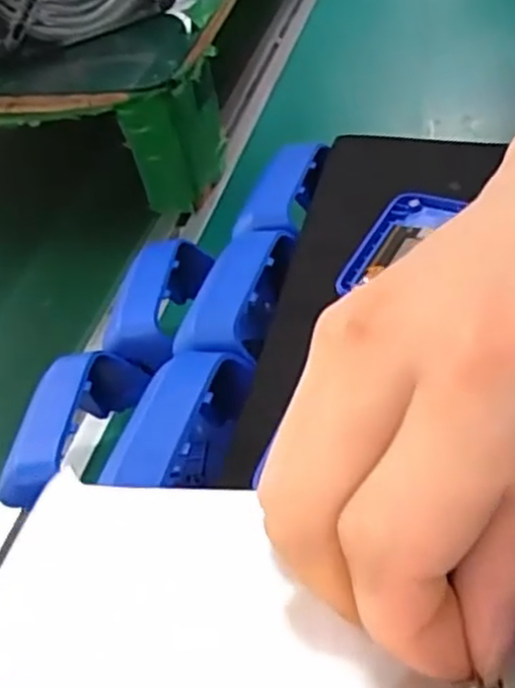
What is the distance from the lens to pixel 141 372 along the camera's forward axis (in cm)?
39.2

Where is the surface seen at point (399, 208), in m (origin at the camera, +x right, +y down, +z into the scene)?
(0.071, -0.068, 0.358)

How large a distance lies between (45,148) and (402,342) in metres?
0.545

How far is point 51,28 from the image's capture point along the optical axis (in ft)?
1.797

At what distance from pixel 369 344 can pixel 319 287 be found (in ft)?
0.613

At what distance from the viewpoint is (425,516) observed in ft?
0.434

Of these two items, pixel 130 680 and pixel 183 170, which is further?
pixel 183 170

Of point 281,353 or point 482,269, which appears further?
point 281,353

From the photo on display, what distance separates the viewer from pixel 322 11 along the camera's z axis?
0.752 meters

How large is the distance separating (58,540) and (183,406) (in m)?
0.121

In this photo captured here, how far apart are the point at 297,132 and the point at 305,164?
1.072ft

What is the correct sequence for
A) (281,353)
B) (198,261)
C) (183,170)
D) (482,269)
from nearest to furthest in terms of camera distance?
(482,269), (281,353), (198,261), (183,170)

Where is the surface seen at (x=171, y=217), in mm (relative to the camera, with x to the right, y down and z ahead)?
(-66, -98, 564)

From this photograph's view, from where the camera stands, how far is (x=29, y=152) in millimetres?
624

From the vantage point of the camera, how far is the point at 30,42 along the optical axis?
0.547 metres

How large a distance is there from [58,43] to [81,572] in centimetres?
48.6

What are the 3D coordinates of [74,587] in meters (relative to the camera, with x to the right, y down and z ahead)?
(-0.041, 0.054, 0.173)

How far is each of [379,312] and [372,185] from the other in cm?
24.4

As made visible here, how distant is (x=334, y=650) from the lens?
0.160 m

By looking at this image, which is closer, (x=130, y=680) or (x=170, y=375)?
(x=130, y=680)

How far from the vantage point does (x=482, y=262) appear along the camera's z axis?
0.152 meters

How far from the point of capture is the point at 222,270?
0.363 metres

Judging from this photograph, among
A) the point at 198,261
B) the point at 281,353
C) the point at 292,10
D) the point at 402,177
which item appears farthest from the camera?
the point at 292,10
